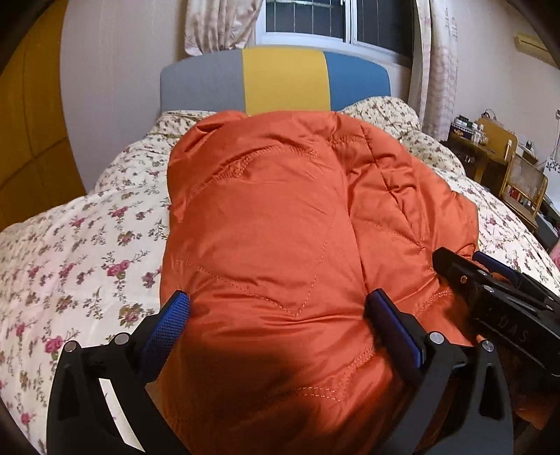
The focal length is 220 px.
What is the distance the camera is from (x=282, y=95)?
2.601ft

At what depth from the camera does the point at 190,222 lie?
0.12 metres

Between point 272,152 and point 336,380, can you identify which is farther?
point 272,152

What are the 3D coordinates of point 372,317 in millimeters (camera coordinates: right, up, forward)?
(46, -41, 94)

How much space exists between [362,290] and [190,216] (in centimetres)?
10.7

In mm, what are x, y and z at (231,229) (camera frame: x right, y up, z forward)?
(-24, 2, 106)

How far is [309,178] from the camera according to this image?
0.12m

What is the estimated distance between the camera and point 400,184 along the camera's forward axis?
0.13m

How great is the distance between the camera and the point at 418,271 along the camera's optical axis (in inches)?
4.37

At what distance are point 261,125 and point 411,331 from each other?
5.82 inches

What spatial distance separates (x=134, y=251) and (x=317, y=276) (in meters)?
0.22

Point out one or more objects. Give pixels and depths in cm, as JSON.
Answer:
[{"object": "puffy orange quilted jacket", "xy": [280, 228], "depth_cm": 10.6}]

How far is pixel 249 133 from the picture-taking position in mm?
134

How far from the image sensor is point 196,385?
0.233 feet

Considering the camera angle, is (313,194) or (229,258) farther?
(313,194)

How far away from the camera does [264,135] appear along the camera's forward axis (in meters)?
0.13

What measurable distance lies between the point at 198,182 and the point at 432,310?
168mm

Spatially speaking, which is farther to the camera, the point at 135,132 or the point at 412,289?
the point at 135,132
